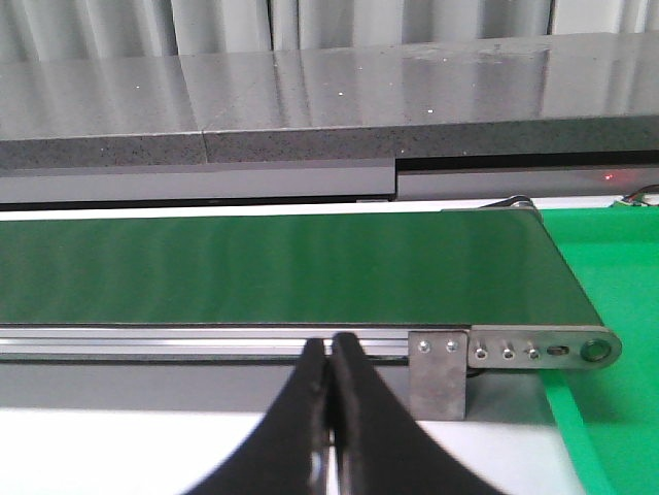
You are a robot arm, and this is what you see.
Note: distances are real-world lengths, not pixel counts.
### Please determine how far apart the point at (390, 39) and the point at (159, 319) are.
1031mm

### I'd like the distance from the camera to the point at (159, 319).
317mm

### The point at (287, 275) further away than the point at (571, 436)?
Yes

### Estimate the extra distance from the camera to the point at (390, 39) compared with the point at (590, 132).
634mm

